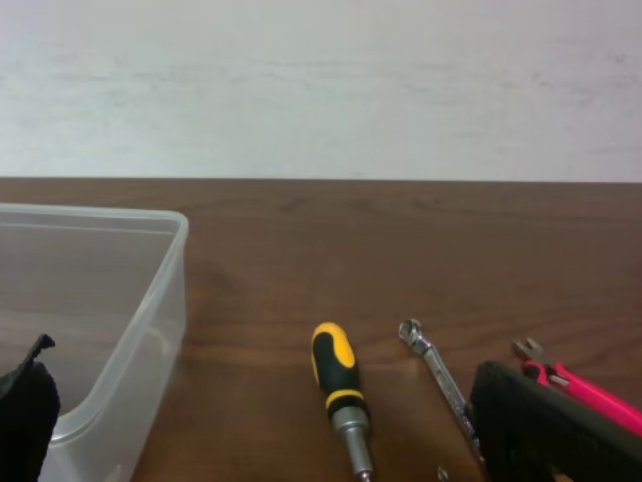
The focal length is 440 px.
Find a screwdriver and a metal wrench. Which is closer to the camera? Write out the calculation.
Screwdriver: at (333, 356), depth ≈ 28.9 cm
Metal wrench: at (411, 334), depth ≈ 33.8 cm
Depths: 28.9 < 33.8
Answer: screwdriver
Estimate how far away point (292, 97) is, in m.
0.559
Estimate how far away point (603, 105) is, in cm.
54.2
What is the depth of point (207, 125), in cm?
58.4
